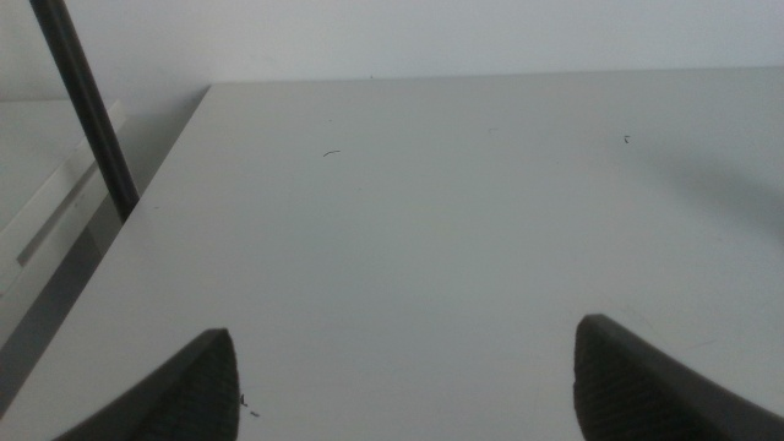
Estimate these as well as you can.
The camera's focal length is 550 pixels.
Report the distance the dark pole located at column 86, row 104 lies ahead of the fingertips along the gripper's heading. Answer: about 29.8 centimetres
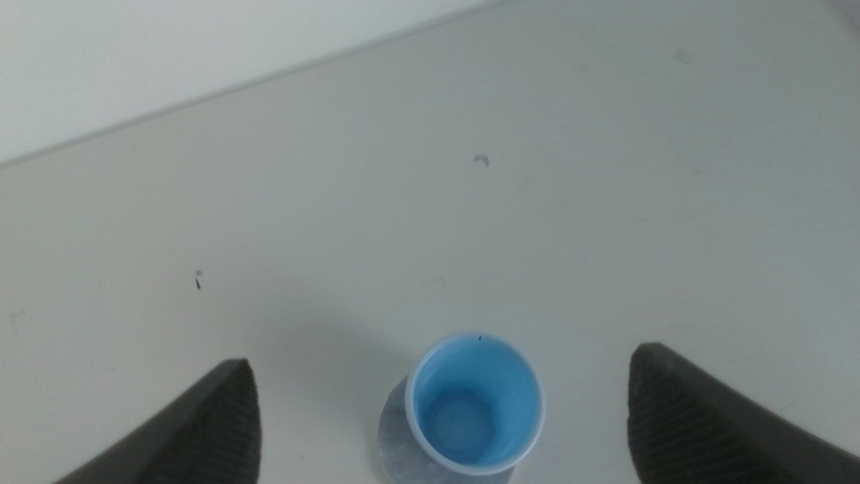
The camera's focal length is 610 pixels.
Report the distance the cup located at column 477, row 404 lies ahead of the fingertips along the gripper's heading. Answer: about 21.4 centimetres
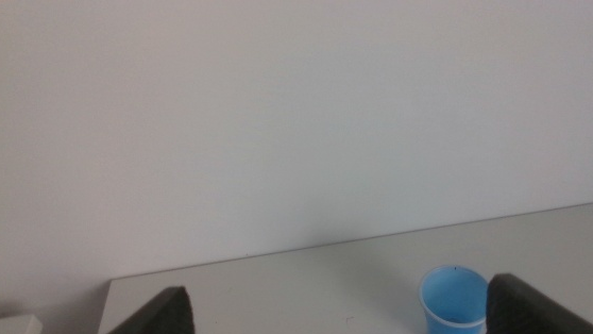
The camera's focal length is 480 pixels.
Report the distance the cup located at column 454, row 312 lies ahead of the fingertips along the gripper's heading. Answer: about 32.4 centimetres
